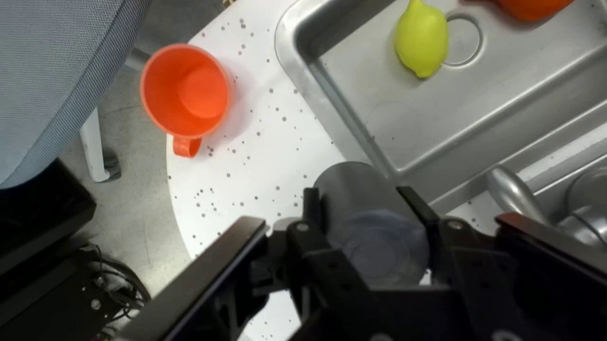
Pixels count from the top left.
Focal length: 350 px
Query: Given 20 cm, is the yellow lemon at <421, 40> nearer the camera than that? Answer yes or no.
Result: no
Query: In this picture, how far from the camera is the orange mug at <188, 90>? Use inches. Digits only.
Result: 10.2
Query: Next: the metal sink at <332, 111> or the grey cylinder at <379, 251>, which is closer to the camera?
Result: grey cylinder
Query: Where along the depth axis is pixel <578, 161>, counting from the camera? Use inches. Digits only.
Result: 9.3
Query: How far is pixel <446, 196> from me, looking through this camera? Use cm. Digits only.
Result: 25.6
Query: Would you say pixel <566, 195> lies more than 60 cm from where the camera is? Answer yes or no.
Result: no
